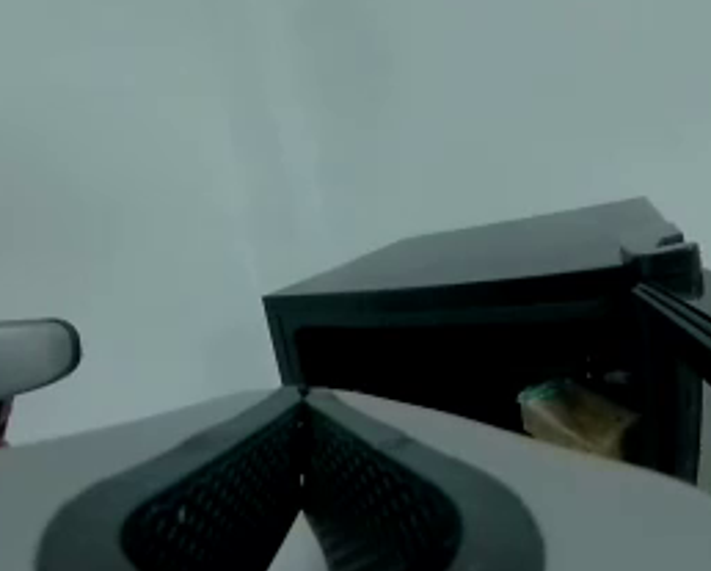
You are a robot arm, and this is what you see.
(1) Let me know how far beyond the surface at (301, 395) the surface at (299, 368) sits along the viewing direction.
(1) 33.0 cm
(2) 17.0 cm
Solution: 1
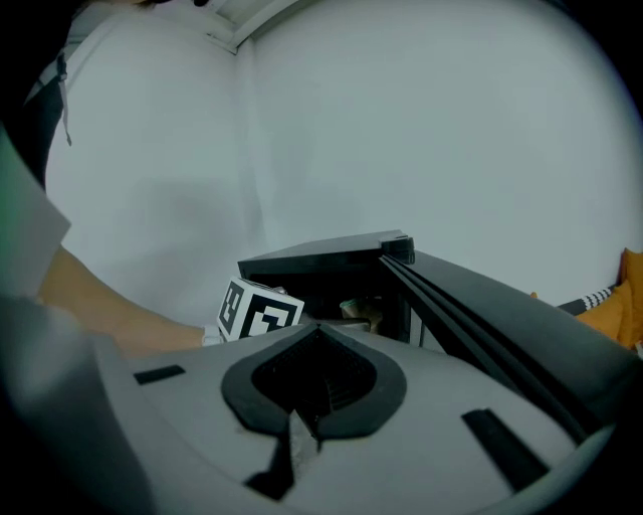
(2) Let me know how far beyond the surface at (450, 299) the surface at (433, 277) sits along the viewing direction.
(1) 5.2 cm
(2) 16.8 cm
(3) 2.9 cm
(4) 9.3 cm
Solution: 3
